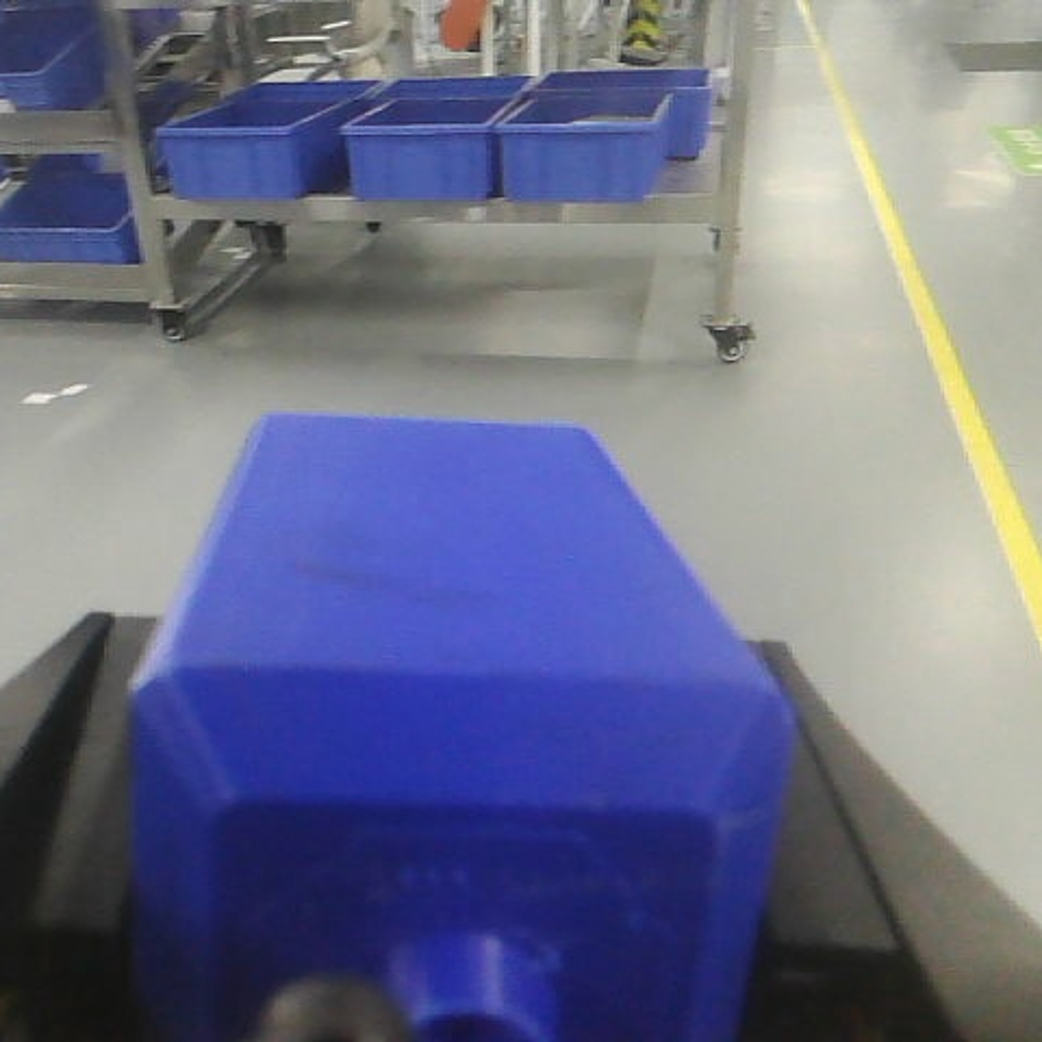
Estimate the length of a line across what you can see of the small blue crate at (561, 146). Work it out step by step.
True size: about 33.6 cm
Edge pixels: (502, 146), (661, 146)
Size in the image = 661 - 502 = 159 px
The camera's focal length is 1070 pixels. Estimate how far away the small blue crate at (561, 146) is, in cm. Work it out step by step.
Depth = focal length * true size / size in the image = 1070 * 33.6 / 159 = 226.1 cm
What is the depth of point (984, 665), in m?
1.583
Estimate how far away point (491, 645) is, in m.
0.079
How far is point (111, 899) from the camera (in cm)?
8.1
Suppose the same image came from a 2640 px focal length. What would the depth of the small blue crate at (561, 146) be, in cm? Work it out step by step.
Depth = focal length * true size / size in the image = 2640 * 33.6 / 159 = 557.9 cm
